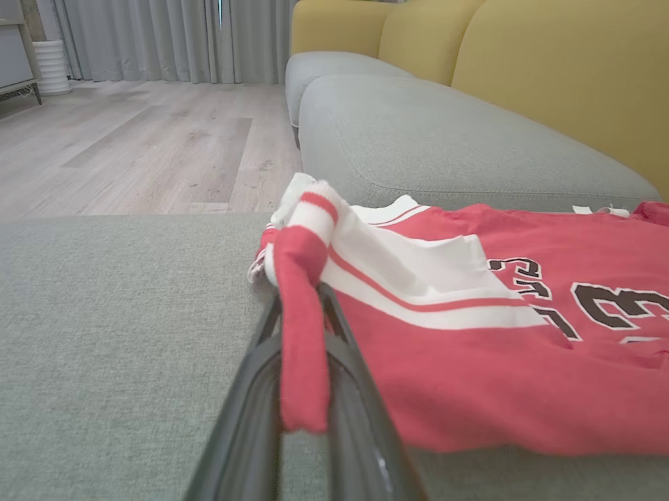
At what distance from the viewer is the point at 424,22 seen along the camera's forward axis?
5.544 feet

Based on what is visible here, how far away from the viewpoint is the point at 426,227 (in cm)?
29.8

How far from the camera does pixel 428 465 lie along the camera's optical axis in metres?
0.136

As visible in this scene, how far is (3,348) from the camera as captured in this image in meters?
0.162

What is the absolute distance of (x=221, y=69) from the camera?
3075mm

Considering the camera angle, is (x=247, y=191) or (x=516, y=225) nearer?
(x=516, y=225)

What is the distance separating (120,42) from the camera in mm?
2819

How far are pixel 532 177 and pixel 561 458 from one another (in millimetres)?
513

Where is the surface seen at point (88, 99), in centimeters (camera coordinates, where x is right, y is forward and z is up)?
(-172.6, 225.1, 107.1)

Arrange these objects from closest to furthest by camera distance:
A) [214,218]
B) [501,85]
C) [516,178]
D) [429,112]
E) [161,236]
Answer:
[161,236], [214,218], [516,178], [429,112], [501,85]

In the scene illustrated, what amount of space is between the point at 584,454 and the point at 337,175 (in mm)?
535

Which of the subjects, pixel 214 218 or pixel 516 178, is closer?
pixel 214 218

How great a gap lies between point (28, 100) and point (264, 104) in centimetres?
164.5

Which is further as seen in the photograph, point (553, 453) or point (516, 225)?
point (516, 225)

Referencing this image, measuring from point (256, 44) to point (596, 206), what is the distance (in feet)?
10.605

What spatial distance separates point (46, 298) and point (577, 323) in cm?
32.9

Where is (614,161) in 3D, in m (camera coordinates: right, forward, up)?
(0.536, 0.698, 0.172)

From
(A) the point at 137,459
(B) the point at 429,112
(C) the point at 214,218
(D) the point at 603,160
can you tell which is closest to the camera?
(A) the point at 137,459

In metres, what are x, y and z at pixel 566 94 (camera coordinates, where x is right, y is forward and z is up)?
(0.567, 0.889, 0.382)

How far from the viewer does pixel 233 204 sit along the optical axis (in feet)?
3.714

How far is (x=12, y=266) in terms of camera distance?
228mm

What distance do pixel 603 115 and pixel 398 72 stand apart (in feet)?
3.290

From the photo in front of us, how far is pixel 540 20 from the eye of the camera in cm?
99.9
